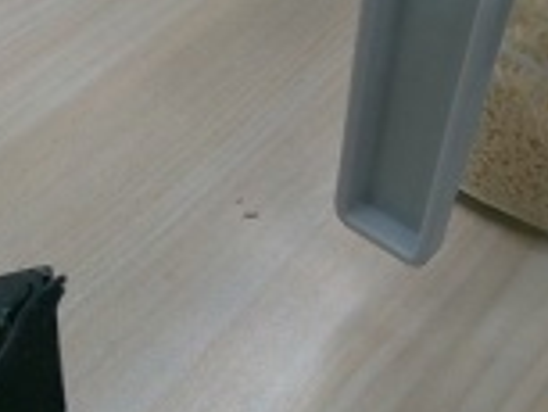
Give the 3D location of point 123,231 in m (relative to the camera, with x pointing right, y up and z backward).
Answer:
(-0.035, -0.006, -0.184)

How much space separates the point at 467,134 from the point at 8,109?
0.133 metres

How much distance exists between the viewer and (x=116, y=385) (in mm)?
158

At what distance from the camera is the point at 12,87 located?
0.217m

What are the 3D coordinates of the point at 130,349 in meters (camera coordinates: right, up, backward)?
(-0.030, -0.030, -0.163)

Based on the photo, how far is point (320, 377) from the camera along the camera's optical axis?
158mm

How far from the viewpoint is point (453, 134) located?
0.415 ft

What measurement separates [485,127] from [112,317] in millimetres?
90

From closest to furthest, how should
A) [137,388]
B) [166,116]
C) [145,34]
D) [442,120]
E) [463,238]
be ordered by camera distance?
[442,120], [137,388], [463,238], [166,116], [145,34]

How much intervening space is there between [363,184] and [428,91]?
0.027 m

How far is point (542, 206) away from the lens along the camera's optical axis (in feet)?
0.562

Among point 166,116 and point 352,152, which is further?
point 166,116

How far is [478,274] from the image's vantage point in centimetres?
17.4

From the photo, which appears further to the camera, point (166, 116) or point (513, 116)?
point (166, 116)

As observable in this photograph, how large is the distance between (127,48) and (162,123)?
0.109ft

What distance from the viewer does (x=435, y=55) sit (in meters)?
0.122

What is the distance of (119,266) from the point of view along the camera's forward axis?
0.580 feet

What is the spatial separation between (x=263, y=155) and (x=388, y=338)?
6.0 centimetres

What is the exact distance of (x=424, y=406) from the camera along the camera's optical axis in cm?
15.4

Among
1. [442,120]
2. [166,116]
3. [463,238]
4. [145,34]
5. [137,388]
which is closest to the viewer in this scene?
[442,120]

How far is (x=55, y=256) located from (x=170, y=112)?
0.052 metres

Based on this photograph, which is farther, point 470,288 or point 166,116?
point 166,116

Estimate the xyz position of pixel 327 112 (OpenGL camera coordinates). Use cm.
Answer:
(1.4, 2.4, -20.9)
